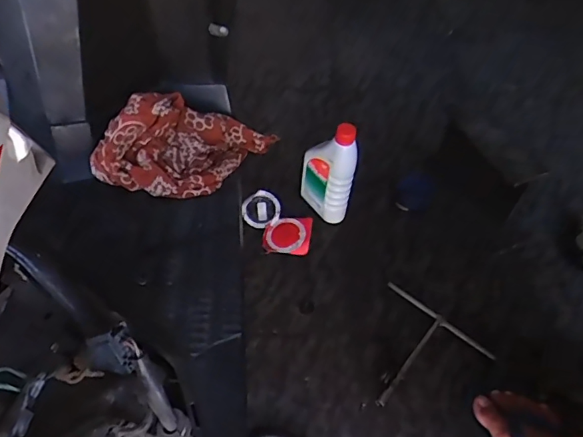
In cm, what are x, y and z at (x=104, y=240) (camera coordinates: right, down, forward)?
(-17.1, 2.0, 43.8)

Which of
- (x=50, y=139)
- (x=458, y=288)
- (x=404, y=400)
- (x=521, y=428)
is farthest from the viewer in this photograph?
(x=458, y=288)

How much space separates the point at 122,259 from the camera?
1.383 feet

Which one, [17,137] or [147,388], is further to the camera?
[147,388]

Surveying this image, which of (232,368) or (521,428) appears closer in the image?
(232,368)

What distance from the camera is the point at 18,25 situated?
43.3 cm

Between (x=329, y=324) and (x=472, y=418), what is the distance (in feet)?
0.75

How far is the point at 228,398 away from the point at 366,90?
0.84 meters

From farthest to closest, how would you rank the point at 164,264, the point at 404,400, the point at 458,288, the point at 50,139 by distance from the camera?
the point at 458,288, the point at 404,400, the point at 50,139, the point at 164,264

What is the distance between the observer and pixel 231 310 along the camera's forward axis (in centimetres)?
38.0

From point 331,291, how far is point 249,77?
520mm

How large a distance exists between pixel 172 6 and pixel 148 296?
310 mm

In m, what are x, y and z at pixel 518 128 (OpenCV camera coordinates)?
(0.475, -0.189, 1.001)

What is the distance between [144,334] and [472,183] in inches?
24.23

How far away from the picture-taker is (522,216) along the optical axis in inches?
32.57

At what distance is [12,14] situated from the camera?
0.43 metres

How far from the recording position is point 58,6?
42.5cm

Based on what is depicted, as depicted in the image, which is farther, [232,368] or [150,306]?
[150,306]

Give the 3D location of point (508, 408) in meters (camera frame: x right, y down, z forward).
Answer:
(0.285, 0.248, 0.627)

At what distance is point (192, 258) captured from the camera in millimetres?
424

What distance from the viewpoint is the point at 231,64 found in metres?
0.98

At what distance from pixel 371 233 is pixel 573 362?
13.87 inches

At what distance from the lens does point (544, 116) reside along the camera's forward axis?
1015 millimetres
